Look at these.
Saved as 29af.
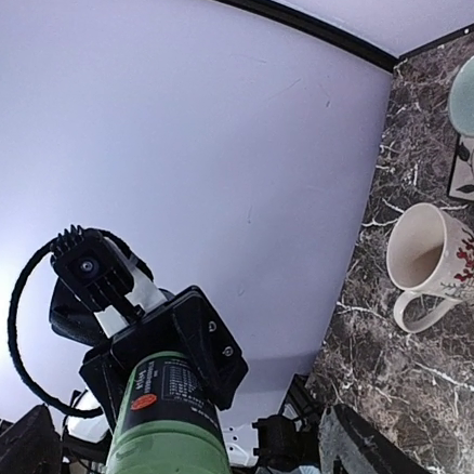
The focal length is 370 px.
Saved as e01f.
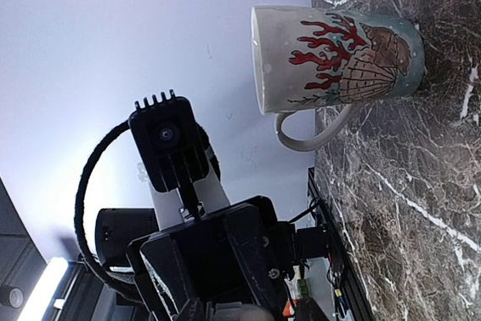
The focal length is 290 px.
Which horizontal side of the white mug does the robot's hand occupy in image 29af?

left

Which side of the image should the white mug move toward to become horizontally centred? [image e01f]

left

